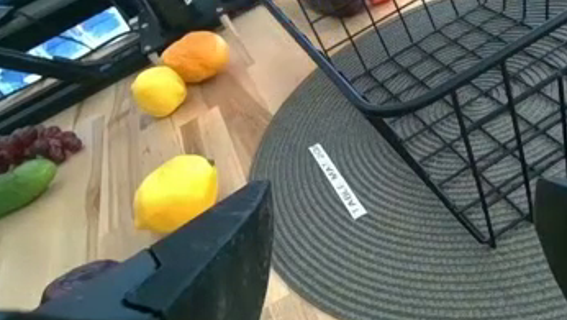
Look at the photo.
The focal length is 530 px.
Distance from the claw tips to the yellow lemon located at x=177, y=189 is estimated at 31.5 centimeters.
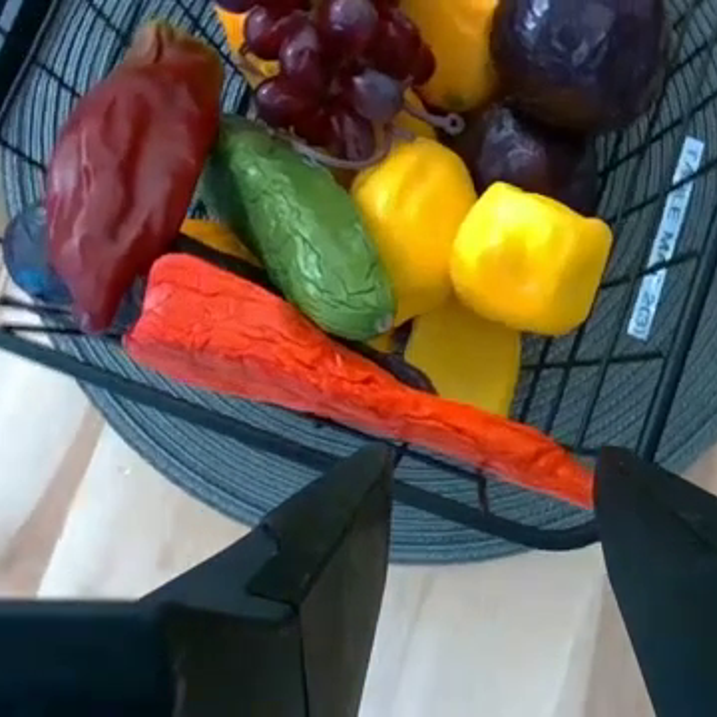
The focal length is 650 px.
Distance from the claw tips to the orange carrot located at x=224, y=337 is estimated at 9.2 centimeters.
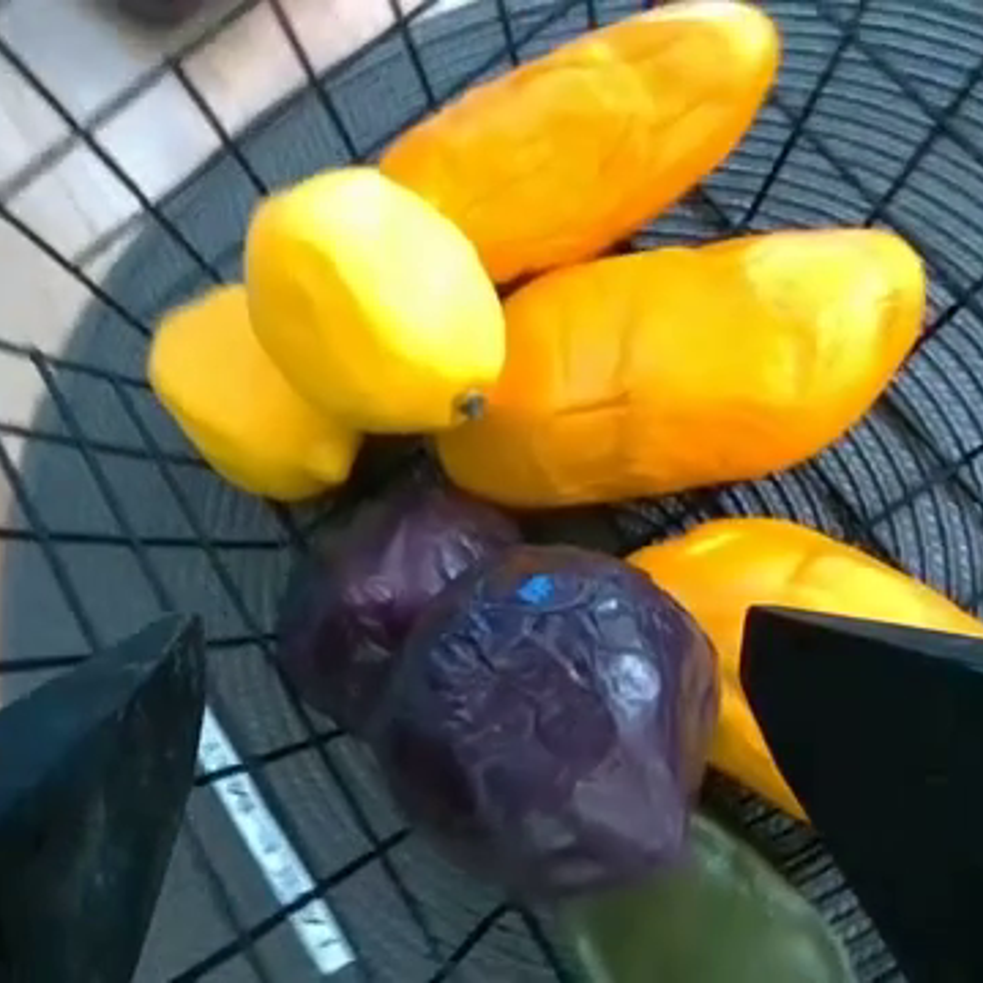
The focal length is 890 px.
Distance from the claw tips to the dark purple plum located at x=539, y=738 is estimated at 4.1 centimeters.
